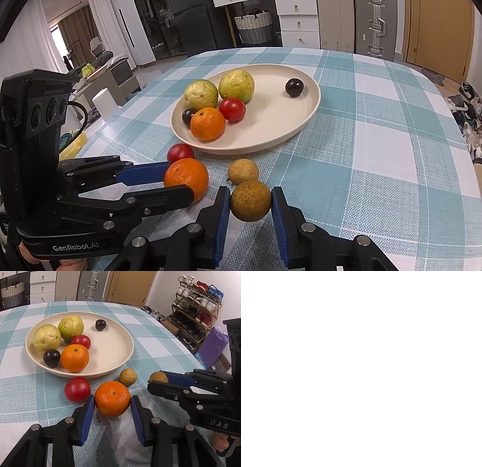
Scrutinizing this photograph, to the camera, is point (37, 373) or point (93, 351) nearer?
point (37, 373)

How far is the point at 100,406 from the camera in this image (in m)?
0.120

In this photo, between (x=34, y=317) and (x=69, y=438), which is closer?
(x=69, y=438)

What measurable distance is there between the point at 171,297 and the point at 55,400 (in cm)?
245.4

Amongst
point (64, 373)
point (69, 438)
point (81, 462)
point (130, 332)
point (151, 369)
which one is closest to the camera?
point (69, 438)

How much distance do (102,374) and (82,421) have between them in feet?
0.310

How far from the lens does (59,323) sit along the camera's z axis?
19.2 cm

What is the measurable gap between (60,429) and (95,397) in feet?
0.208

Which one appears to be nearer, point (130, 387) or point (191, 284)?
point (130, 387)

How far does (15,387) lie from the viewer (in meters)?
0.125

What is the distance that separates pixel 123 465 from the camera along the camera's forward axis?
109 millimetres

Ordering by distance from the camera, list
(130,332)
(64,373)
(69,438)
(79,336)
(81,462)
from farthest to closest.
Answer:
1. (130,332)
2. (79,336)
3. (64,373)
4. (81,462)
5. (69,438)

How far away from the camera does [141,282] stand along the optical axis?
196.6 centimetres

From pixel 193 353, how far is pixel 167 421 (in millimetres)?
1758

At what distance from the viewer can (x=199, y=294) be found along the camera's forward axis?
119.7 cm

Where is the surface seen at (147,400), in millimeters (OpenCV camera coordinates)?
(45, 52, 189)

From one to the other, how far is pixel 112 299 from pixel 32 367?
2.415 m

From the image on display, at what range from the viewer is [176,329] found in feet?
5.290

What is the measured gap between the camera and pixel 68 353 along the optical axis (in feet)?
0.513

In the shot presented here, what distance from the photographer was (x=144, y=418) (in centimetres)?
8.3

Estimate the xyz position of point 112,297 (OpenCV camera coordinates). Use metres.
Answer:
(-0.143, -1.458, 2.057)

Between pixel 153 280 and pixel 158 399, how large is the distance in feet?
9.099

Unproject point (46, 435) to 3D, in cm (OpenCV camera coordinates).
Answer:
(-5.0, 4.7, 5.9)
